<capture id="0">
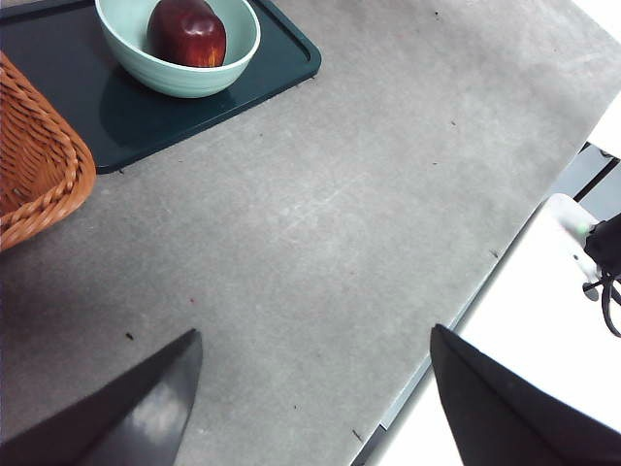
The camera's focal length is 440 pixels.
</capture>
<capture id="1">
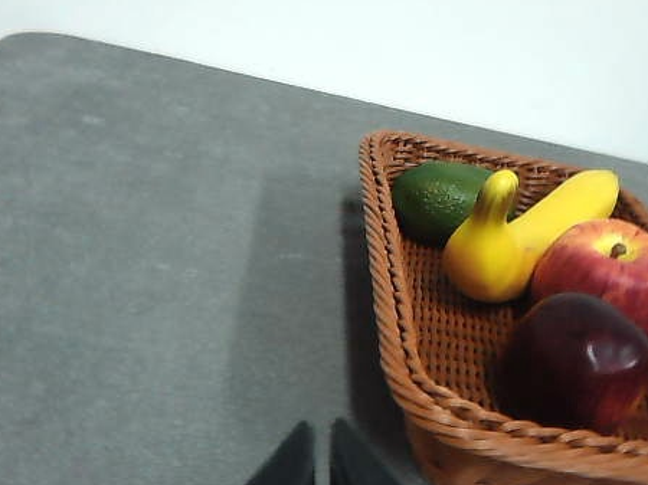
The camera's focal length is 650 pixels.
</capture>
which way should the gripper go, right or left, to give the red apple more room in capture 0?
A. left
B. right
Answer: B
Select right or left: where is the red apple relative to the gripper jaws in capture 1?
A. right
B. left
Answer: A
